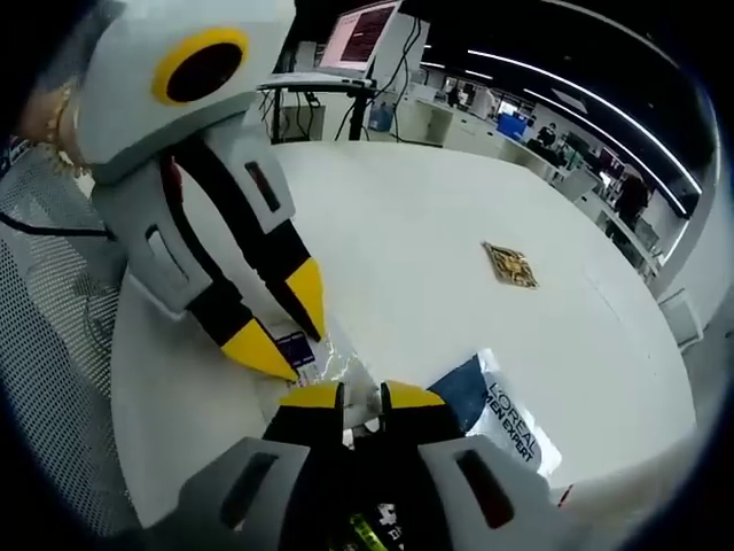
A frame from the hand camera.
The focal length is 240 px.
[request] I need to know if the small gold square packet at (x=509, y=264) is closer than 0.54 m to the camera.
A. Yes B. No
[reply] A.
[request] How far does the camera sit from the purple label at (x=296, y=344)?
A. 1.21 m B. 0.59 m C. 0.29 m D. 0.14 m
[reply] D.
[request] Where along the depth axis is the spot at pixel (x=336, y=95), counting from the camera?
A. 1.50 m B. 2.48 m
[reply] A.
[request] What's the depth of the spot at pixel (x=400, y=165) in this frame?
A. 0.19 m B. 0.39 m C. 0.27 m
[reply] B.
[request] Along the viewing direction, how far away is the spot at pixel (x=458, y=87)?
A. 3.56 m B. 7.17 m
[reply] A.
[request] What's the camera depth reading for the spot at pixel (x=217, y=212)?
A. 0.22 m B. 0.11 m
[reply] A.
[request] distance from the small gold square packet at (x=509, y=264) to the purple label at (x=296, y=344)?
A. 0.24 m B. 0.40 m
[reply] A.
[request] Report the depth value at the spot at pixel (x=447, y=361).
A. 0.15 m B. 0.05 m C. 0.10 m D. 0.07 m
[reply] A.
